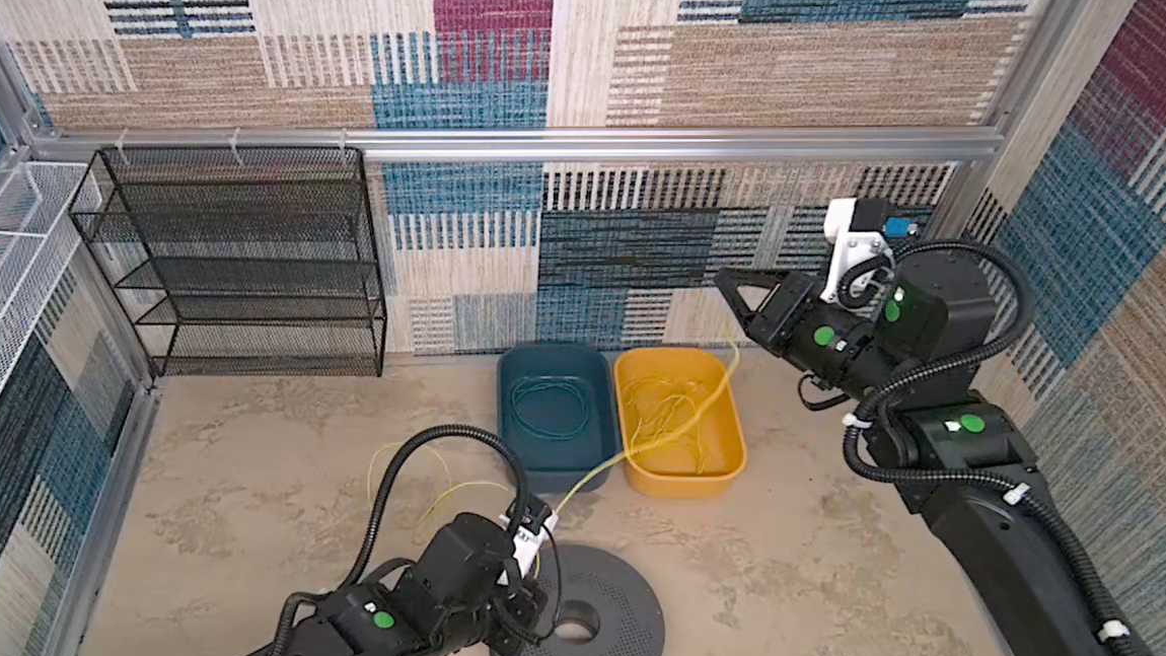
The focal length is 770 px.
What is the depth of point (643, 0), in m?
0.861
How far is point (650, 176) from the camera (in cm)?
104.8
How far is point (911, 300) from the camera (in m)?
0.537
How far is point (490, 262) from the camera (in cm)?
114.7
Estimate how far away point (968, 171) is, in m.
1.010
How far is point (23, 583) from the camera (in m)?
0.934
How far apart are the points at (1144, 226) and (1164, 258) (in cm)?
4.4
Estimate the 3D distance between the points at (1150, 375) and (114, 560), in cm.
120.7
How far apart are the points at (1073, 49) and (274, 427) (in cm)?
111.4
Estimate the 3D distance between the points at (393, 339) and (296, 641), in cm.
76.7
